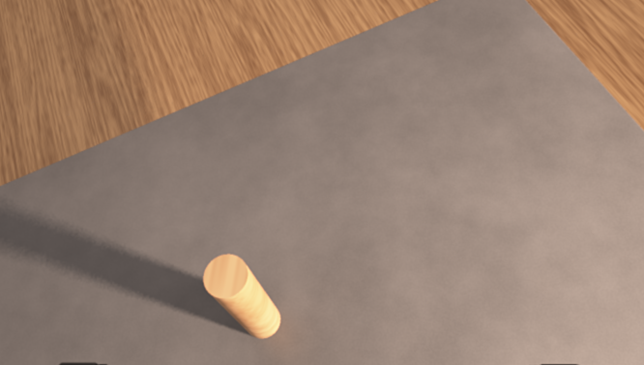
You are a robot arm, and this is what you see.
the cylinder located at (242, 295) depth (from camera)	250 mm
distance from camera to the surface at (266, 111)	387 mm
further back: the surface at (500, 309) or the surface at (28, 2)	The surface at (28, 2)
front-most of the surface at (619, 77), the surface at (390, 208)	The surface at (390, 208)
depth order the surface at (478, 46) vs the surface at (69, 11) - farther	The surface at (69, 11)
